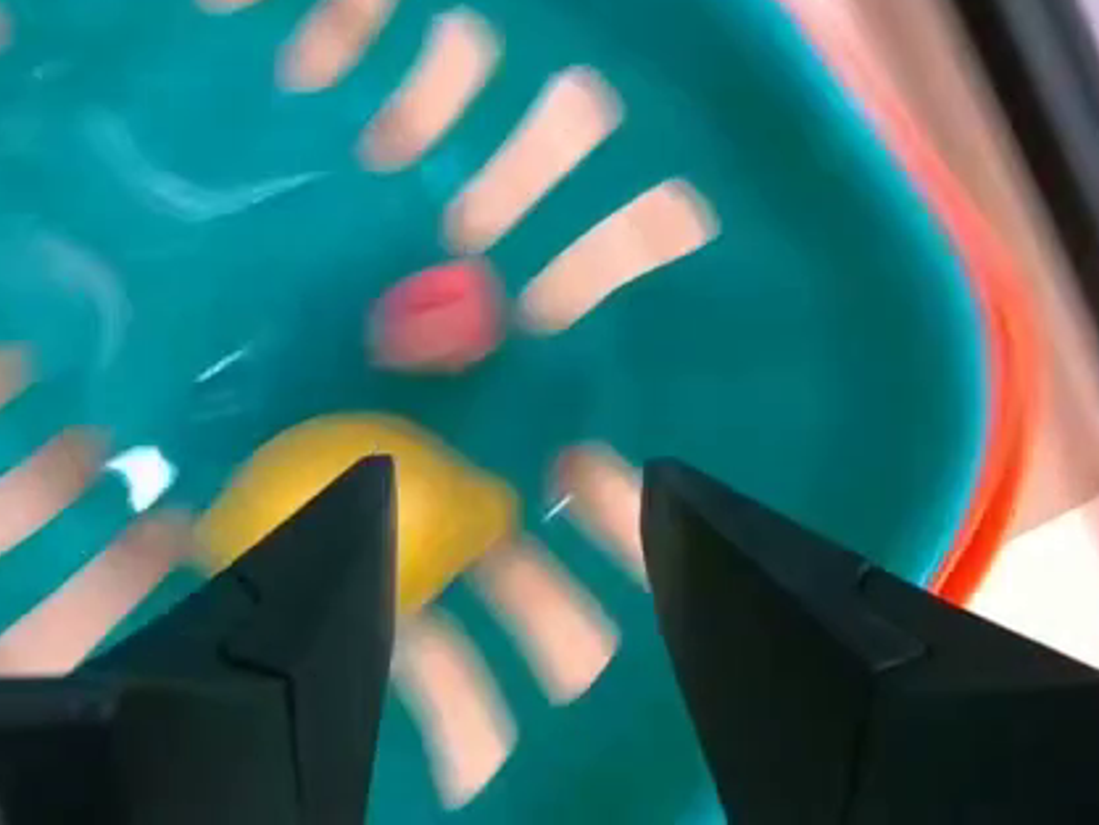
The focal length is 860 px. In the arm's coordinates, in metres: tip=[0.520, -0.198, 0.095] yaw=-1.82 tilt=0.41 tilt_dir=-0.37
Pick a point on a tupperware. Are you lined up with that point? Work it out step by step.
Tupperware: at (810, 272)
Where the gripper would land: (485, 444)
Error right in the picture ≈ 0.045 m
Error up in the picture ≈ 0.031 m
Picture right, in the arm's axes = (cos(yaw), sin(yaw)) = (cos(-1.82), sin(-1.82)) = (-0.247, -0.969)
Picture up, in the arm's axes = (-sin(yaw), cos(yaw)) = (0.969, -0.247)
Move = error right * picture right + error up * picture up = 0.045 * (-0.247, -0.969) + 0.031 * (0.969, -0.247) = (0.019, -0.051) m
Target = tip + move = (0.520, -0.198) + (0.019, -0.051) = (0.539, -0.249) m
Distance to move = sqrt(0.019^2 + (-0.051)^2) = 0.054 m
Lined up (within 0.02 m)? 0.054 >= 0.02, so no
